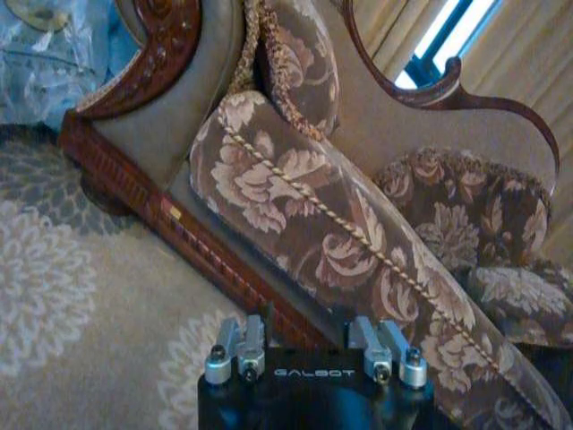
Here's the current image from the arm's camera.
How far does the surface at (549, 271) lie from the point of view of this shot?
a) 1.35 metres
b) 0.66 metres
a)
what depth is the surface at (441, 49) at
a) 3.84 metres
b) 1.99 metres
b)
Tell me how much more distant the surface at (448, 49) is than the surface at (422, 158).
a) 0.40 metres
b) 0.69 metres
b)
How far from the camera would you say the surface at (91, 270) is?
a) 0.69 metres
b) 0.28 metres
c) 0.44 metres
a)
